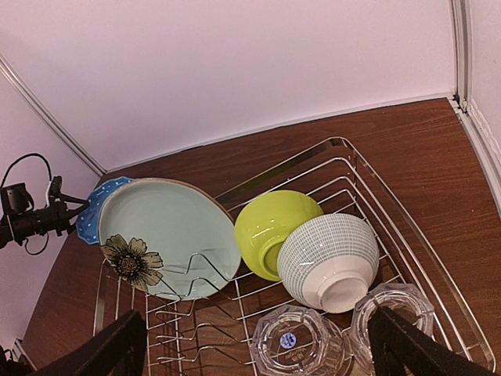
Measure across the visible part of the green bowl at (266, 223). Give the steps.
True size ≈ 9.9 cm
Opposite edges: (247, 265), (295, 191)
Size in pixels = √((295 − 247)² + (265 − 191)²) = 88 px
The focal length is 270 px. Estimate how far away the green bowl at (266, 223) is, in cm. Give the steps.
Distance from the camera = focal length × true size / size in pixels = 270 × 9.9 / 88 = 30.4 cm
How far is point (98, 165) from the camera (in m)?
0.928
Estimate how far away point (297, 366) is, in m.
0.170
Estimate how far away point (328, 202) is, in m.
0.393
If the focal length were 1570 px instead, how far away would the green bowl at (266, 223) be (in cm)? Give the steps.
Distance from the camera = focal length × true size / size in pixels = 1570 × 9.9 / 88 = 176.6 cm
